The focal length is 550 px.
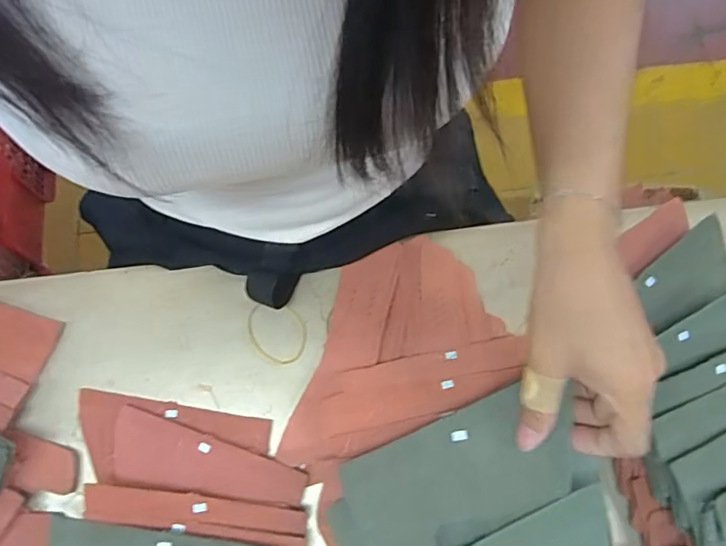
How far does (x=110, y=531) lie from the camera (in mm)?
357

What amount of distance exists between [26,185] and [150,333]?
1.668ft

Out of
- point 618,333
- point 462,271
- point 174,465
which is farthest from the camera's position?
point 462,271

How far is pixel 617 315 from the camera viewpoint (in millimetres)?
289

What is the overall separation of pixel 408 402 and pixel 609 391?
0.440ft

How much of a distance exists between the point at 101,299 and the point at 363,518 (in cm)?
26.9

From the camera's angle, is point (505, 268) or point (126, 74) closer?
point (126, 74)

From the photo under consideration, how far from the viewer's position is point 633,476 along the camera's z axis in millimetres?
392

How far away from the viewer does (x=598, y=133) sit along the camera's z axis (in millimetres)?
315

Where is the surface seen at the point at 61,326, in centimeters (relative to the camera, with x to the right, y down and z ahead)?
(-23.7, 4.2, 43.5)

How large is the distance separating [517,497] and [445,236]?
0.211 meters

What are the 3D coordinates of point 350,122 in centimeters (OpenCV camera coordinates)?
(-0.5, -6.3, 23.2)

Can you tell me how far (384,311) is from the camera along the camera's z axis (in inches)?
17.06

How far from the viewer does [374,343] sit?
0.422m

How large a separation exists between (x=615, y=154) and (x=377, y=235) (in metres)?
0.195

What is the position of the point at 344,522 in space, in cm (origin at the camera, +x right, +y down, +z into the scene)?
(-1.2, 15.7, 34.9)

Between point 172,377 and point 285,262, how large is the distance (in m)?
0.124

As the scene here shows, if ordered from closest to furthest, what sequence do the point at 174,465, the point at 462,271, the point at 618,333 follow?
the point at 618,333, the point at 174,465, the point at 462,271

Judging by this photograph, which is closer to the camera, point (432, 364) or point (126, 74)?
point (126, 74)

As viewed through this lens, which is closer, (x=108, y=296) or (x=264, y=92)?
(x=264, y=92)

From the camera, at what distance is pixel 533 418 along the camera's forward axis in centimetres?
31.4

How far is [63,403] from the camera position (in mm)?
414

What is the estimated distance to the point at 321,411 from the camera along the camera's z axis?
391 mm
